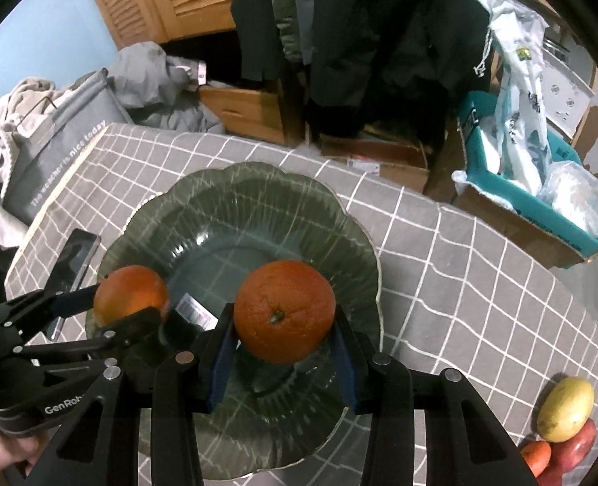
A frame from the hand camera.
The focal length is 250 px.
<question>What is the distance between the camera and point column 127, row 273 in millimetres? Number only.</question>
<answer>151</answer>
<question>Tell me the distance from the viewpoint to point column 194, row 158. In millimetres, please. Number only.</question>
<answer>275</answer>
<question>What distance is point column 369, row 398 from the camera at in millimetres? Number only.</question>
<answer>61</answer>
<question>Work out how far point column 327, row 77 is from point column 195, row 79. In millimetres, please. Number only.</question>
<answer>567</answer>
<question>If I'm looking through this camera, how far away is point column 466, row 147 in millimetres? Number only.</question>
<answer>327</answer>
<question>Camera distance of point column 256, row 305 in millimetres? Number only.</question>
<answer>91</answer>
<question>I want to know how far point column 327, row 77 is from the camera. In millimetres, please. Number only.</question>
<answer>349</answer>
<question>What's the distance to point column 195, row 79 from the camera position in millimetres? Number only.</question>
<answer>655</answer>
